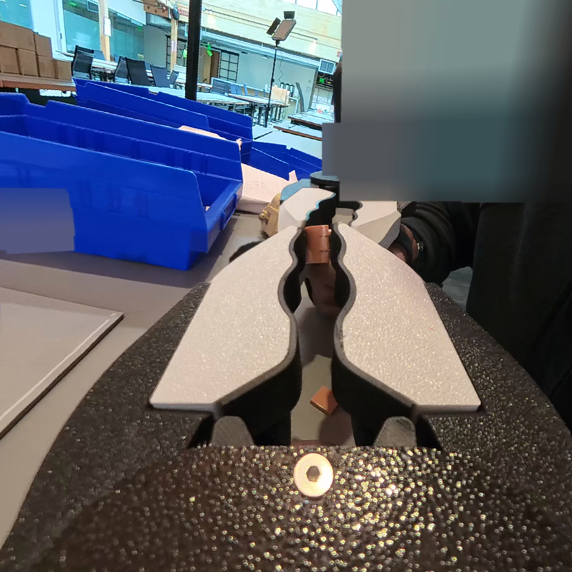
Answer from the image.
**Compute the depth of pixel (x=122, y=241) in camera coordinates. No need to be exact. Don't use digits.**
Twelve inches

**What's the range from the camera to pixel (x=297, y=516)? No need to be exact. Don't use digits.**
Two inches

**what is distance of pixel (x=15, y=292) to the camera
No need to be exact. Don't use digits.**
Ten inches

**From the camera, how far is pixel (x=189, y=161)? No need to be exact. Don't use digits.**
Eighteen inches

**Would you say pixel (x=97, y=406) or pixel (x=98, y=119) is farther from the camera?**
Pixel (x=98, y=119)

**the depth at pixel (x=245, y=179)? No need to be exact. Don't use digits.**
Twenty-one inches

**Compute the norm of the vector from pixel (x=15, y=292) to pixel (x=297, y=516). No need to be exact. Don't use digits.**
Eleven inches

